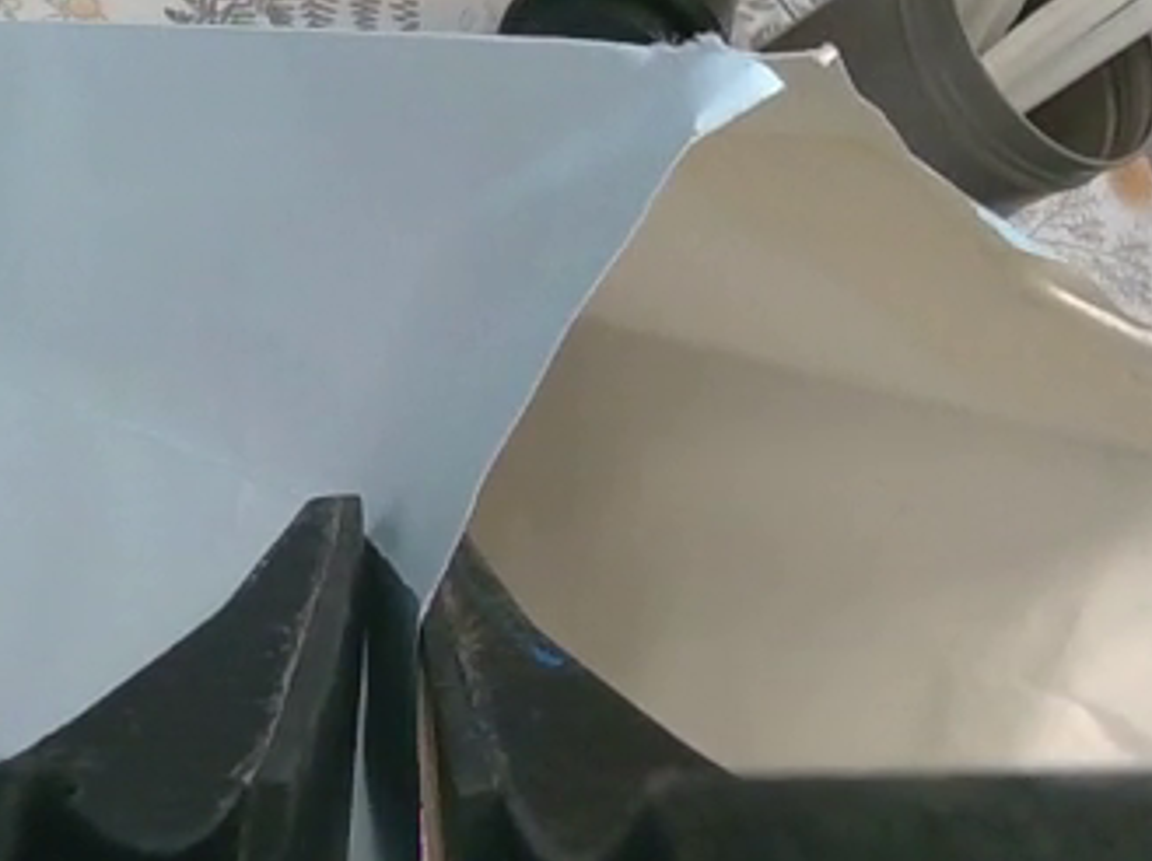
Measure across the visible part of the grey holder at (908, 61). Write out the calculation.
True span ≈ 13.0 cm
Opposite edges: (785, 35), (1142, 148)
Span in pixels = √((1142 − 785)² + (148 − 35)²) = 374 px
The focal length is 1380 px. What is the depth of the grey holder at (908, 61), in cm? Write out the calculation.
Depth = focal length × true span / span in pixels = 1380 × 13.0 / 374 = 48.0 cm
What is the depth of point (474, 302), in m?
0.14
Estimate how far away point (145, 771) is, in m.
0.08
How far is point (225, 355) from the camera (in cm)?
17.1
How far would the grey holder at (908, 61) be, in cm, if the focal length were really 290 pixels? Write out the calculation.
Depth = focal length × true span / span in pixels = 290 × 13.0 / 374 = 10.1 cm
